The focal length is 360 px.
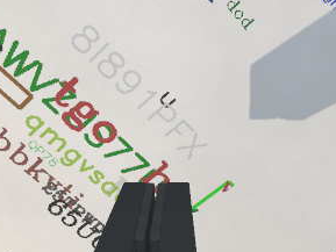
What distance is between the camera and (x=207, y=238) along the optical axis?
162mm

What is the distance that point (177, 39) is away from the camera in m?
0.128

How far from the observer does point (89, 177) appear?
15.3 centimetres

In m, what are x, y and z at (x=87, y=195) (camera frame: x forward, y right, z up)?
(0.157, -0.035, -0.030)

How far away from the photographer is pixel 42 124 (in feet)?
0.476

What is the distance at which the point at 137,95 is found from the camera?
0.137m

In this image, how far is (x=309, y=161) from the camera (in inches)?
5.65

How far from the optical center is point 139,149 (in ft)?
0.481

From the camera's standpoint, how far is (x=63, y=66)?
135 mm

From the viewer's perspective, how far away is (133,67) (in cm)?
13.3

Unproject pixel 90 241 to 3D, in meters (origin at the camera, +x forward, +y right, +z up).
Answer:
(0.167, -0.036, -0.053)
